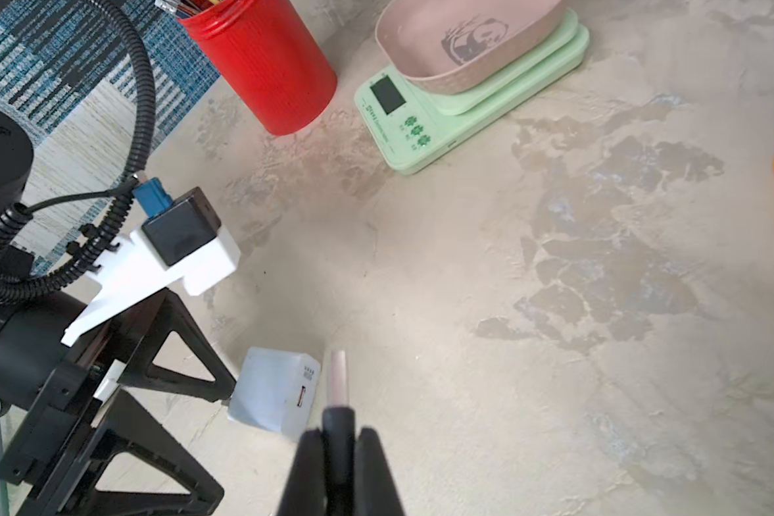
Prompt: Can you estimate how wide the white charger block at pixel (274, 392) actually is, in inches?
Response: Around 2.4 inches across.

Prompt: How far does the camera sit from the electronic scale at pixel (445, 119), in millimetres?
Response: 374 millimetres, roughly.

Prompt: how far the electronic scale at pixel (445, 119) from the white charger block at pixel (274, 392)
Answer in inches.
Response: That's roughly 9.5 inches.

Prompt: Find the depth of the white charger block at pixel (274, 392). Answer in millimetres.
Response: The white charger block at pixel (274, 392) sits about 314 millimetres away.

